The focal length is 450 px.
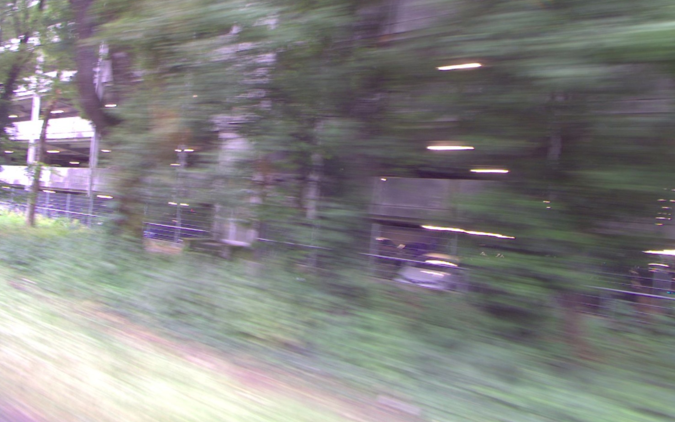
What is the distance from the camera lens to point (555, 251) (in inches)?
161

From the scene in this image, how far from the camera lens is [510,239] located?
438 cm

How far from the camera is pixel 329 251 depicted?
5418mm

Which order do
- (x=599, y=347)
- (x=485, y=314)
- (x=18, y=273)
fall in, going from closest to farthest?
(x=485, y=314)
(x=18, y=273)
(x=599, y=347)

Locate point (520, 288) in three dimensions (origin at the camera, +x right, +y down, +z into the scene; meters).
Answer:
(1.68, 0.69, 4.18)

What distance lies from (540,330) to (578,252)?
0.83 m

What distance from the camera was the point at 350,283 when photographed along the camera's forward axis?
5.16 m

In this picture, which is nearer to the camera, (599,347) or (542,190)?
(542,190)

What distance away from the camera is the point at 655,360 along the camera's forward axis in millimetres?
6979

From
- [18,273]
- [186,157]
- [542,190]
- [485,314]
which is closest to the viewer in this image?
[542,190]

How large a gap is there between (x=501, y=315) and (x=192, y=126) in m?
4.05

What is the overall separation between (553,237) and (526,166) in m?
0.81

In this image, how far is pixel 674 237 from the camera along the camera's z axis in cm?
389

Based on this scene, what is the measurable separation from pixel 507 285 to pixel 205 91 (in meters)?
3.64

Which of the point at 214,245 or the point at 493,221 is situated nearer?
the point at 493,221

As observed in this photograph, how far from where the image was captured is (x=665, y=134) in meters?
4.06

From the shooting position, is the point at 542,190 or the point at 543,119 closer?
the point at 543,119

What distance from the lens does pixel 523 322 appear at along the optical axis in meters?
4.51

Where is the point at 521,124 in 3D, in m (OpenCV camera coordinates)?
(1.80, -0.81, 4.47)

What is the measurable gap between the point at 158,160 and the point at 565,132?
4778mm

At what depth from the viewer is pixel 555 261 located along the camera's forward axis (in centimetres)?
431

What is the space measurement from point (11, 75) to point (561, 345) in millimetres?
17523

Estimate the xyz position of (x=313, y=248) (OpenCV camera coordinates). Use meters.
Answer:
(-0.29, 0.43, 5.34)
